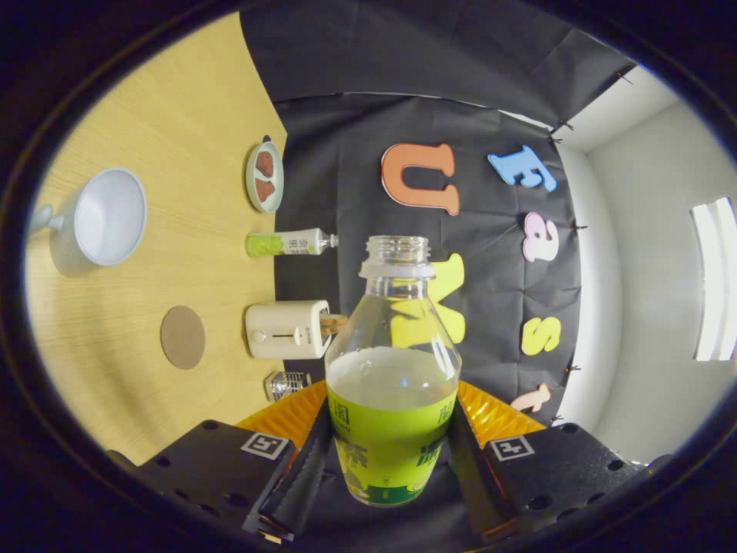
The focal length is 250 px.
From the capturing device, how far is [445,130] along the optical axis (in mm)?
818

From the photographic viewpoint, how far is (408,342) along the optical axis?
0.099m

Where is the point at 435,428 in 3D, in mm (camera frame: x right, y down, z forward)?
(30, 83, 93)

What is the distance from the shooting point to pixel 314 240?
0.542 m

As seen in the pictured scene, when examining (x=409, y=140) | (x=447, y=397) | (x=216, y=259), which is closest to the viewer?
(x=447, y=397)

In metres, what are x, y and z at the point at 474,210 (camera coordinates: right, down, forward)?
(0.394, -0.288, 0.842)

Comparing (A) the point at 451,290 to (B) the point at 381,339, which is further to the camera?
(A) the point at 451,290

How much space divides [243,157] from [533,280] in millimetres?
1129

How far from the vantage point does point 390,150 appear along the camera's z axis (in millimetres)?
798

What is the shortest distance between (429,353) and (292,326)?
1.438 ft

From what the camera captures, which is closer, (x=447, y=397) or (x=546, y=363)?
(x=447, y=397)

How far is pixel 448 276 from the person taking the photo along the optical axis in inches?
32.75

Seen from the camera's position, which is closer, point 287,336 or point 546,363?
point 287,336

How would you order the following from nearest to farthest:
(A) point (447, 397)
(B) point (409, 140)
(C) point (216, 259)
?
1. (A) point (447, 397)
2. (C) point (216, 259)
3. (B) point (409, 140)

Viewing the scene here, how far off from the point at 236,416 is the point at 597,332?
160.5 cm

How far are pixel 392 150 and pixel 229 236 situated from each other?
0.659 metres

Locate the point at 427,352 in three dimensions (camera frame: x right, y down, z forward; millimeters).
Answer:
(24, 37, 98)

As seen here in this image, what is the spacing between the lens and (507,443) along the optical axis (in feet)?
0.189

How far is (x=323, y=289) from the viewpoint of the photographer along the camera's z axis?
791mm

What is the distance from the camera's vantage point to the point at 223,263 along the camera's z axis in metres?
0.476

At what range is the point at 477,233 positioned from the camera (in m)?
0.843

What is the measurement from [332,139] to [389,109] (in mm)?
296

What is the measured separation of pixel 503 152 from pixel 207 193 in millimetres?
1130
